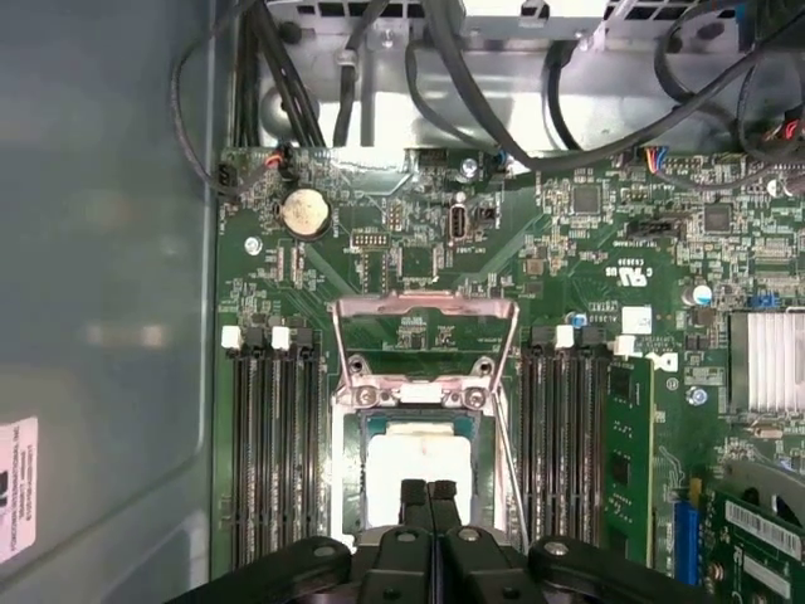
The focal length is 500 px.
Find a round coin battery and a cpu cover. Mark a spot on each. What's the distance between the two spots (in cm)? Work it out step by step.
Round coin battery: pixel (303, 213), depth ≈ 21.3 cm
Cpu cover: pixel (425, 307), depth ≈ 21.7 cm
Gap across the image ≈ 6.6 cm
Depth gap = 21.7 - 21.3 = 0.4 cm
Straight-line distance = √(gap across the image² + depth gap²) = √(6.6² + 0.4²) = 6.6 cm
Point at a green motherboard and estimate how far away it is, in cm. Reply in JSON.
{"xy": [415, 251], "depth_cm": 21.9}
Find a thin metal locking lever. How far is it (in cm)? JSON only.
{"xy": [506, 441], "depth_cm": 21.4}
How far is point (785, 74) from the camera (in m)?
0.217
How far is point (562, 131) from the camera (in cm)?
22.2
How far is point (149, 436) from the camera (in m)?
0.169
